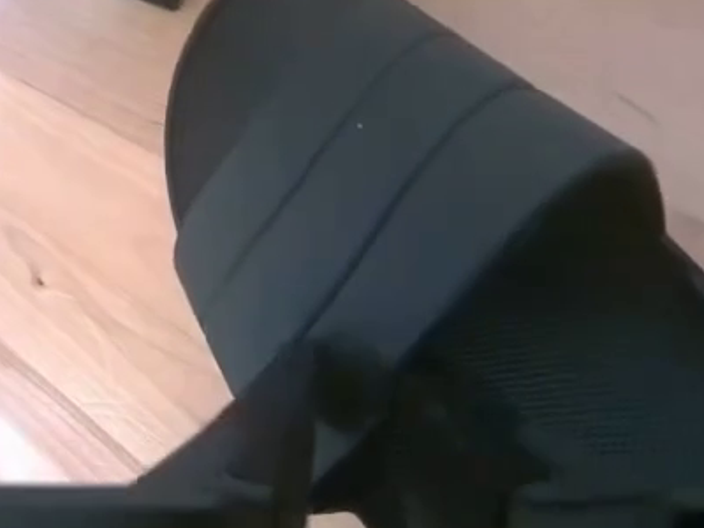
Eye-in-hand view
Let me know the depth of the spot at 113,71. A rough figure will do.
It's 20 cm away.
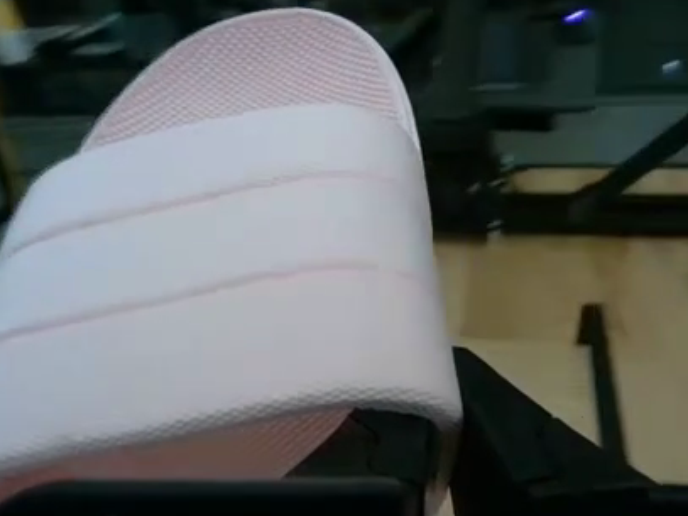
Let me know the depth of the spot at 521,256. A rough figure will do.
It's 65 cm away.
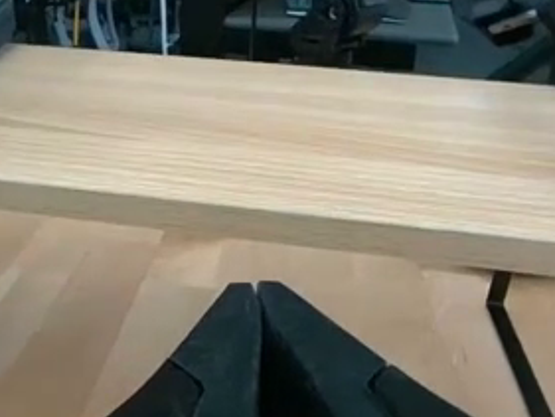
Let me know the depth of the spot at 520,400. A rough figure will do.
It's 38 cm away.
